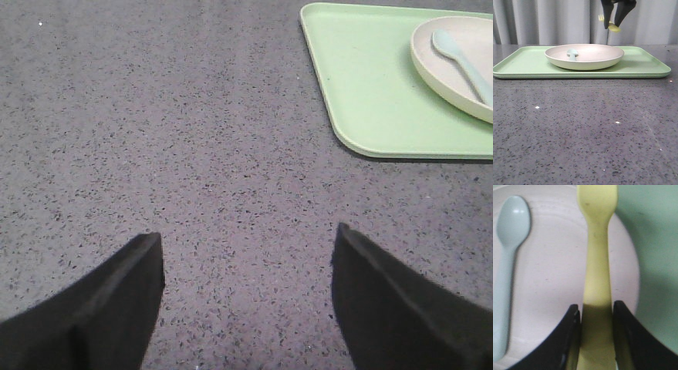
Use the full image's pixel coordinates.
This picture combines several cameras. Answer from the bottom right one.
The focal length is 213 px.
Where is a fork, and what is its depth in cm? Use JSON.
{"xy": [597, 239], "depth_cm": 12.4}
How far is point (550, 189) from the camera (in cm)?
22.8
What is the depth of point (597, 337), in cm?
10.0
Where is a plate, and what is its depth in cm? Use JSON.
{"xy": [552, 292], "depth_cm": 21.6}
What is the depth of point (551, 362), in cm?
6.5
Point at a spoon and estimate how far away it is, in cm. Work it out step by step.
Position in the image: (504, 270)
Endpoints: (496, 361), (517, 195)
Size in pixels = √((517 - 496)² + (361 - 195)²) = 167 px
Real size ≈ 16.5 cm
Depth = focal length · real size / size in pixels = 213 · 16.5 / 167 = 21.0 cm
